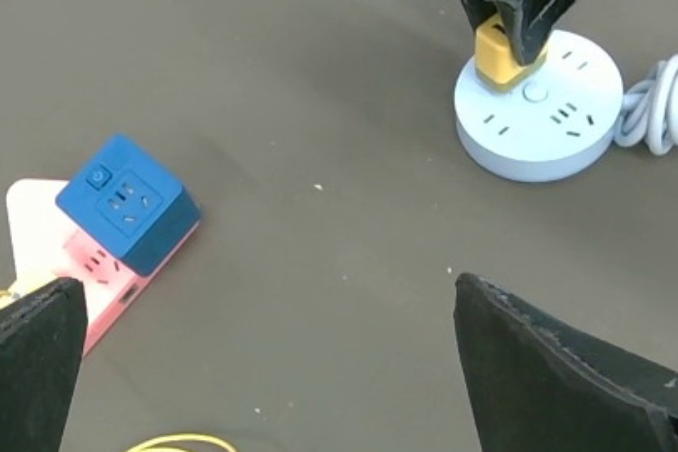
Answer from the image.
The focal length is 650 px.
the yellow plug at pixel x=500, y=72 L/R ... right
L/R of the blue cube plug at pixel x=139, y=210 w.r.t. gripper ... left
lateral correction for the pink power strip at pixel x=52, y=247 (cm; positive means right) ... -14.6
